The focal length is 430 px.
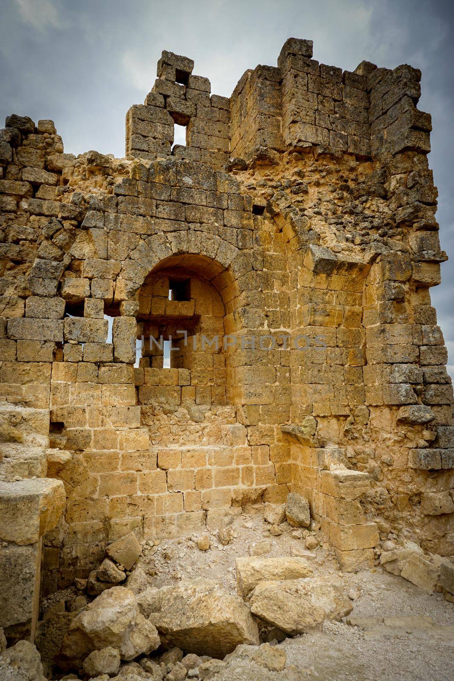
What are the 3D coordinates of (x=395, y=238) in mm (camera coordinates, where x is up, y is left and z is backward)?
(1543, -2557, -6570)

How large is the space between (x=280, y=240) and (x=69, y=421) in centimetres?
398

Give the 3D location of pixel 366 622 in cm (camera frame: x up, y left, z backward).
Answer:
(-268, -133, -414)

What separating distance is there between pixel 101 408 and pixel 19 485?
7.23 feet

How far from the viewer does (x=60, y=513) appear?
324cm

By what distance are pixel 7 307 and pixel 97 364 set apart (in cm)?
126

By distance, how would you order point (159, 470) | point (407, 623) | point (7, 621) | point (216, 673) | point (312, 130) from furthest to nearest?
point (312, 130)
point (159, 470)
point (407, 623)
point (216, 673)
point (7, 621)

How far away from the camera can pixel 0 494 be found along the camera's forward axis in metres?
2.90

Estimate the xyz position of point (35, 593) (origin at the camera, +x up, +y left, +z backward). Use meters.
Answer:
(-1.97, 1.49, -3.38)

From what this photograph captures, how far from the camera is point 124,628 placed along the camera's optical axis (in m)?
3.39

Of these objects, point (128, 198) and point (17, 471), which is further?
point (128, 198)

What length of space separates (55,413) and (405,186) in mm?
5967

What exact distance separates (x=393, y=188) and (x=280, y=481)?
4.76 meters

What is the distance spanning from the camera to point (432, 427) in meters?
5.93

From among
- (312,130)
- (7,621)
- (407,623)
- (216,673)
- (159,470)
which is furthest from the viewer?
(312,130)

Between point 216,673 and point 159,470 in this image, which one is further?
point 159,470

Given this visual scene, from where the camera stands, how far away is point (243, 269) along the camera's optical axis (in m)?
6.33

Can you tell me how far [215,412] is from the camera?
20.8 ft

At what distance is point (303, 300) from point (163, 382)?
2.37 meters

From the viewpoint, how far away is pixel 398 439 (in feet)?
19.4

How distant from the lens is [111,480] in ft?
17.3

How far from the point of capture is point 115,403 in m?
5.41
